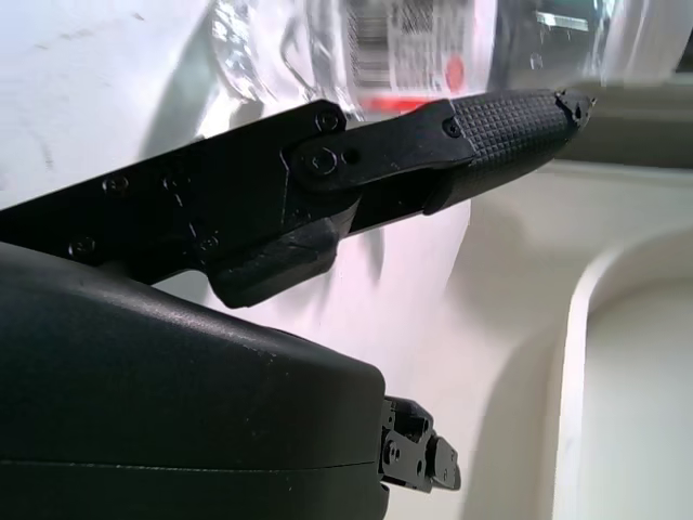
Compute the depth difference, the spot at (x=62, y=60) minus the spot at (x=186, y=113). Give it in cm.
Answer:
about -4.3 cm
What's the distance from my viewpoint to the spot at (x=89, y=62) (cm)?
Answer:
about 12.7 cm
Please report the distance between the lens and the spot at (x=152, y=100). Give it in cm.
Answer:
about 14.9 cm
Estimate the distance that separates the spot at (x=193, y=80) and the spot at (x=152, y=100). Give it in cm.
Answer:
about 2.2 cm
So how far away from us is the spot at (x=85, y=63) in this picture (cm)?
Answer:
about 12.6 cm
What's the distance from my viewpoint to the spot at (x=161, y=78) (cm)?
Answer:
about 15.1 cm
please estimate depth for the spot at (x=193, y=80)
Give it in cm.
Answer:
about 16.4 cm
